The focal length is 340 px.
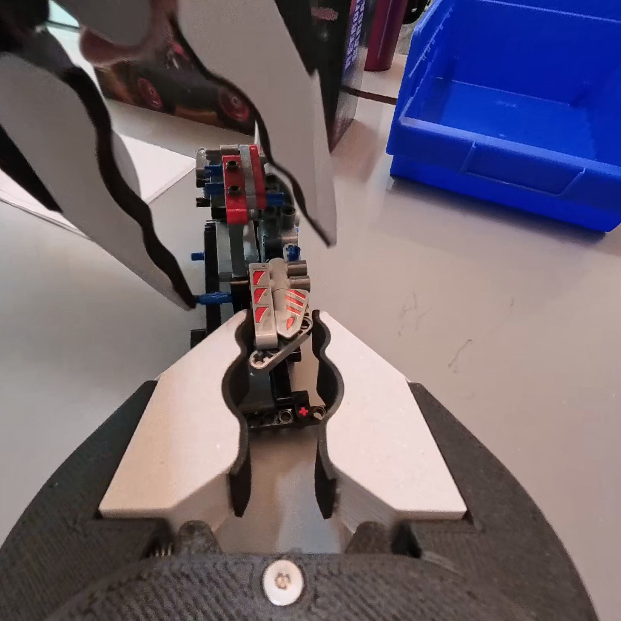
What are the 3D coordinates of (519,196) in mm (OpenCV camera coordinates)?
(168, -90, 308)

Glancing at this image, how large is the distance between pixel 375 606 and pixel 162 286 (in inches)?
5.23

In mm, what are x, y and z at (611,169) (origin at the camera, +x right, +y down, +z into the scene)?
(209, -96, 273)

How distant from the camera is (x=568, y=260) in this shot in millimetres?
288

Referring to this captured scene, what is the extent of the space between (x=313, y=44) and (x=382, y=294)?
158 mm

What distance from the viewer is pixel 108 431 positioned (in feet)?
0.236

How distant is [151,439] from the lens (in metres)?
0.071

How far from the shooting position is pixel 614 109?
40.6 cm

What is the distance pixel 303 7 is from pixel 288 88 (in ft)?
0.059

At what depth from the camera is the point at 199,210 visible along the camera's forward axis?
0.279m

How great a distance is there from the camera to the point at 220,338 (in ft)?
0.357

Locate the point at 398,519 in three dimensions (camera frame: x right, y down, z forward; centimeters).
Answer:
(1.6, 3.9, 6.1)

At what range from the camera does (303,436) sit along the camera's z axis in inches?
6.71

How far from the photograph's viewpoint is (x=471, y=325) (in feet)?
0.766

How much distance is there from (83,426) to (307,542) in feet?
0.404

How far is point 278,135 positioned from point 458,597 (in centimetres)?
12.4

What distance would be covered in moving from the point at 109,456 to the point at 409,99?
0.346 m

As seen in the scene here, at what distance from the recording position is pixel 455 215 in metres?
0.312
